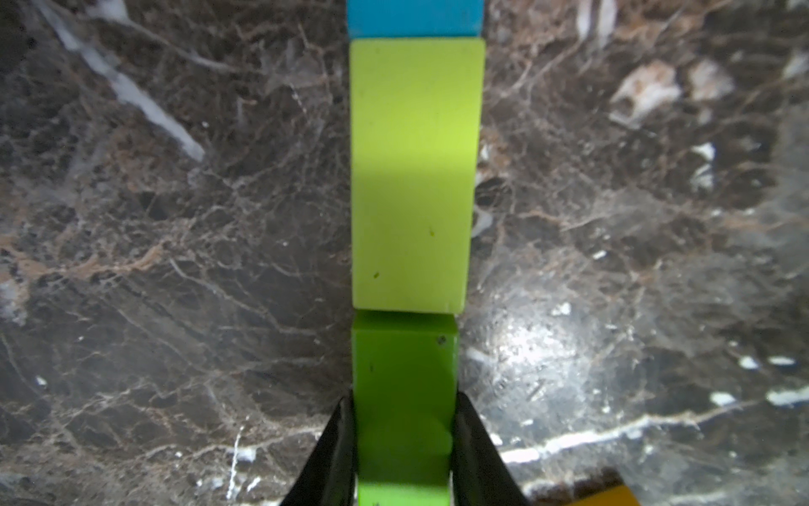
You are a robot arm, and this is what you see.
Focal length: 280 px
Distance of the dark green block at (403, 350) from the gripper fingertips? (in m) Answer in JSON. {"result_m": 0.031}
